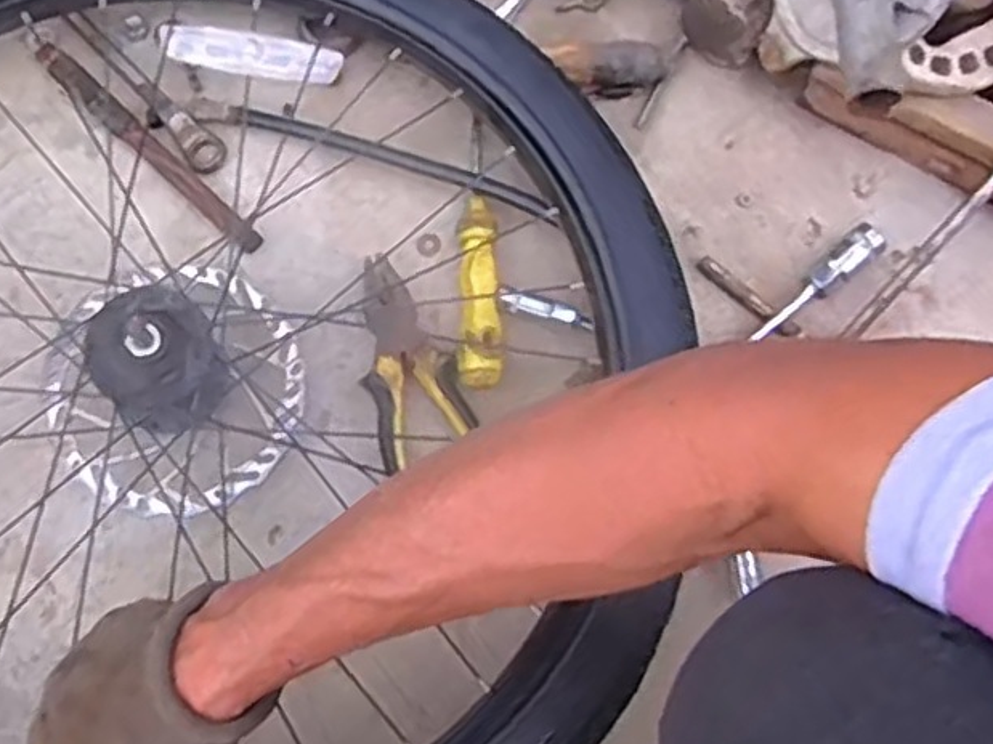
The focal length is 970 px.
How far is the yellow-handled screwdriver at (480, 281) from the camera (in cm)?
59.9
